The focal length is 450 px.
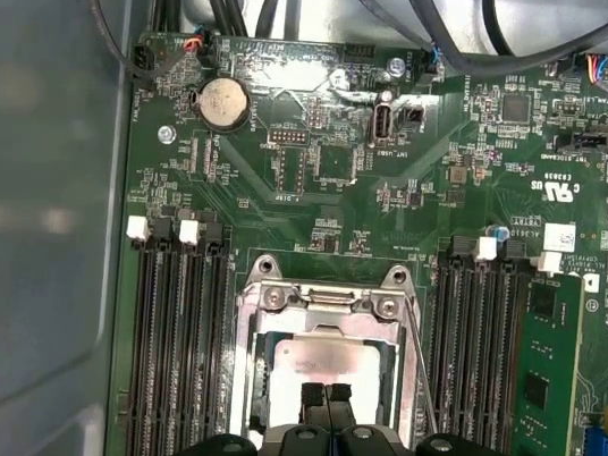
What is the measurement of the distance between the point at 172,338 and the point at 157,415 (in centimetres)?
3.3

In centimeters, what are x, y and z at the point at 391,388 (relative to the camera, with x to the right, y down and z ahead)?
(3.6, 6.6, 18.6)

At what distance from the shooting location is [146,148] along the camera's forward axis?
0.190 meters

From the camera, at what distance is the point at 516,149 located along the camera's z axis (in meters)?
0.189

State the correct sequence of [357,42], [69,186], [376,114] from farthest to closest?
1. [357,42]
2. [376,114]
3. [69,186]

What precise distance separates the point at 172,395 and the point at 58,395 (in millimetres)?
47

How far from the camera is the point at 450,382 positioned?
0.610ft

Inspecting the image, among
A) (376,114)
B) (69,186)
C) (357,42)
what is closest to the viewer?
(69,186)

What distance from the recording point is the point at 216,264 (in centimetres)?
18.6

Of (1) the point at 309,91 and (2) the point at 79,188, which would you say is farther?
(1) the point at 309,91

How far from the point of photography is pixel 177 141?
0.623 feet

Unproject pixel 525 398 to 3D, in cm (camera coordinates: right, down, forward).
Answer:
(8.6, 6.7, 17.4)

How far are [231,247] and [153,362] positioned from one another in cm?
5.8

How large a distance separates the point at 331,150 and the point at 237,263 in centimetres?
6.2

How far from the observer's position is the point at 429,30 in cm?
15.5

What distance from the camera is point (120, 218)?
18.9 cm

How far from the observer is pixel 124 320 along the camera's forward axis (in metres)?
0.187

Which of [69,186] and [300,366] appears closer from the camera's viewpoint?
[69,186]

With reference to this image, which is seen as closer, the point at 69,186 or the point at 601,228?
the point at 69,186

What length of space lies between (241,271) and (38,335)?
0.253 feet

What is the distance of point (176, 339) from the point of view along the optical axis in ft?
0.613

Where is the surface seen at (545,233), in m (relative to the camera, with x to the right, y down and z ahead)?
(0.101, 0.002, 0.189)

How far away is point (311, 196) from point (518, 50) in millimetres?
116
